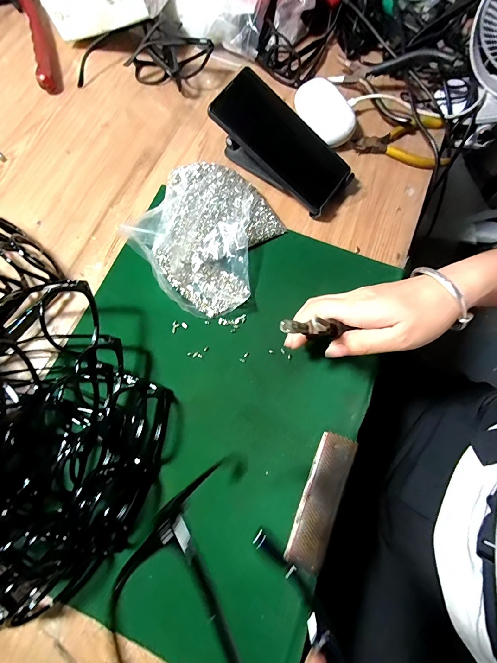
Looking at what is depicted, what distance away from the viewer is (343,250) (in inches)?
14.54

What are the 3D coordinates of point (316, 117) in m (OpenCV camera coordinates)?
(0.087, -0.273, 0.405)

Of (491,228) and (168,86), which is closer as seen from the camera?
(168,86)

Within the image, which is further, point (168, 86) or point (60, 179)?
point (168, 86)

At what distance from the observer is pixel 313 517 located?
11.34 inches

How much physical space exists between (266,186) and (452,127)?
26.6cm

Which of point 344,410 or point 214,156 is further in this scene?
point 214,156

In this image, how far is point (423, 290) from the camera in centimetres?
22.7

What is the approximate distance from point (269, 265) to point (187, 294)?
0.099m

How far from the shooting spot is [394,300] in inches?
8.96

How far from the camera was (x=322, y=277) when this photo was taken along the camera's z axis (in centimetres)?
36.3

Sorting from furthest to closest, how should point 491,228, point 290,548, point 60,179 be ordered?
point 491,228, point 60,179, point 290,548

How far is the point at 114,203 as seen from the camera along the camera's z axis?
1.284 feet

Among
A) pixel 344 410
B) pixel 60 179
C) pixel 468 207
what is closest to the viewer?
pixel 344 410

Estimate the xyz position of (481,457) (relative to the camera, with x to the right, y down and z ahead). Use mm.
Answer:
(240, 130, 326)

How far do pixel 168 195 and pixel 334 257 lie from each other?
200 millimetres

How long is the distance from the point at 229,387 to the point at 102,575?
0.649 feet

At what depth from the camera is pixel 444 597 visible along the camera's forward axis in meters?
0.308

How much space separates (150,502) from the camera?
0.293 meters

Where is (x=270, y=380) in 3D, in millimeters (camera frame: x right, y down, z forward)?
(22, 51, 330)

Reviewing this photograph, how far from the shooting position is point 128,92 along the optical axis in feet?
1.466

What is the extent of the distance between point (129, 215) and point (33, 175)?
0.462 feet

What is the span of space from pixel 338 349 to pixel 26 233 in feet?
1.263
